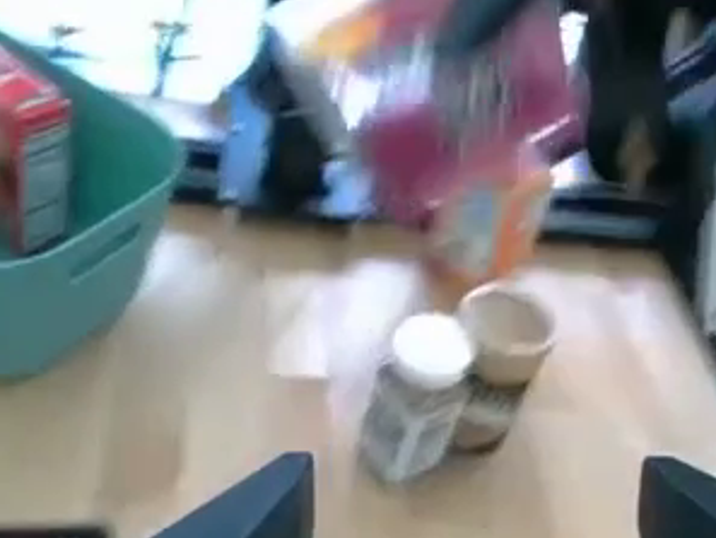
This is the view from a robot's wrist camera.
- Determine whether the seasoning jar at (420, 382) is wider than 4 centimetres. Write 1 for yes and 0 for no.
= 1
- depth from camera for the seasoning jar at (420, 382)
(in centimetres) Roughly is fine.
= 43
